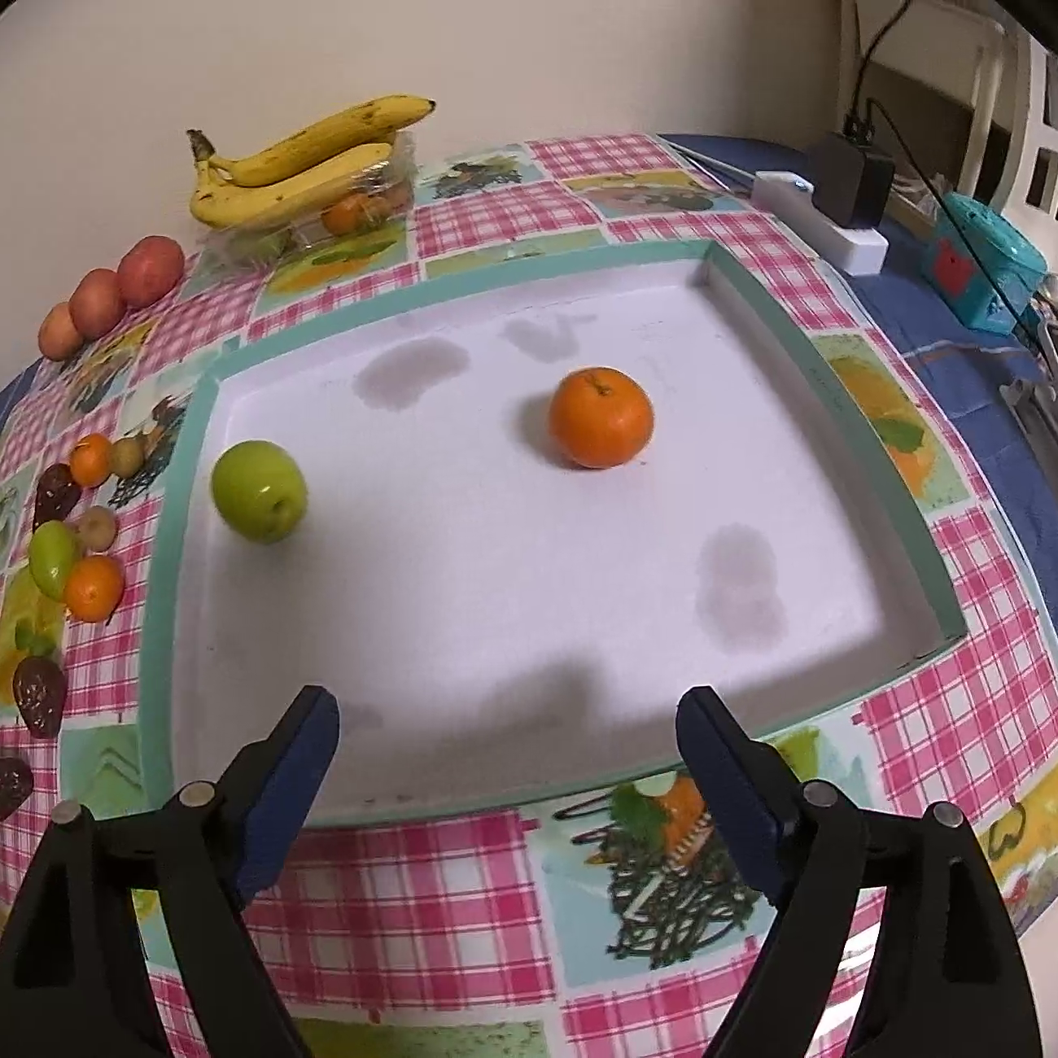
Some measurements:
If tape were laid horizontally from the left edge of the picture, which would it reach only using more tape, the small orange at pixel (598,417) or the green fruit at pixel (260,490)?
the small orange

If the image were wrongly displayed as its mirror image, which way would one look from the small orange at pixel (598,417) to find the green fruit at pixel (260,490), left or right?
right

